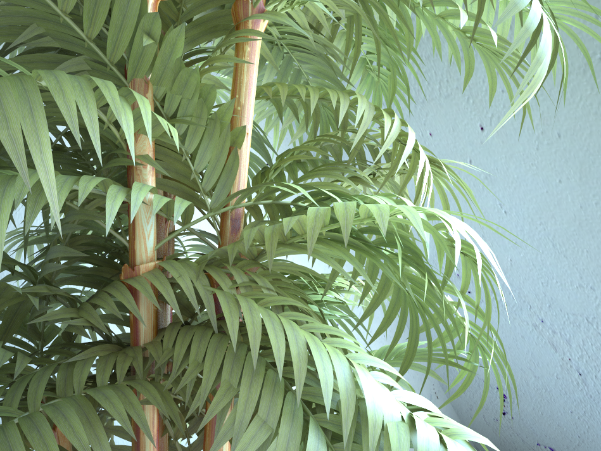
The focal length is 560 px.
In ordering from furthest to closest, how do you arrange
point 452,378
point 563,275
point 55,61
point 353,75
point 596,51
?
point 452,378
point 563,275
point 596,51
point 353,75
point 55,61

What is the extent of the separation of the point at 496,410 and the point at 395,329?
1.61ft

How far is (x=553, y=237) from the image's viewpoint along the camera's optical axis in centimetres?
145

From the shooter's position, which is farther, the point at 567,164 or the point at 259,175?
the point at 567,164

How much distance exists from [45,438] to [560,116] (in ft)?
3.95

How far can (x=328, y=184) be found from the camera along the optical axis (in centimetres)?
64

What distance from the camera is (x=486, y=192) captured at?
152 cm

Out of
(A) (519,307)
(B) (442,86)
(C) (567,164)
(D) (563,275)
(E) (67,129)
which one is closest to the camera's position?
(E) (67,129)

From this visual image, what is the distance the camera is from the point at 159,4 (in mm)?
579

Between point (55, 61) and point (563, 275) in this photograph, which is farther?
point (563, 275)

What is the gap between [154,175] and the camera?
50 centimetres

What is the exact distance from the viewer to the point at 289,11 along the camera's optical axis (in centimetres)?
60

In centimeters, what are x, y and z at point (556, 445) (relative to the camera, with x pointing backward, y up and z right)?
(-202, -79, 92)

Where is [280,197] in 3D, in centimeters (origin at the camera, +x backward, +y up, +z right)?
(-54, 3, -2)

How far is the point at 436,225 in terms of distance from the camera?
555 mm

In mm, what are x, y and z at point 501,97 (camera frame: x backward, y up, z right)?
(-1303, 297, 468)

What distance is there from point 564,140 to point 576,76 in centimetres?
16

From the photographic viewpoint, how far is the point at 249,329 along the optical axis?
41 centimetres

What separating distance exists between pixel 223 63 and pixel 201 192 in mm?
181

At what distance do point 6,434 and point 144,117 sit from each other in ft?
0.74

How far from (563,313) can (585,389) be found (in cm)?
32

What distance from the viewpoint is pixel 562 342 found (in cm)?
167

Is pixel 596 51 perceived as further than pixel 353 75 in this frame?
Yes
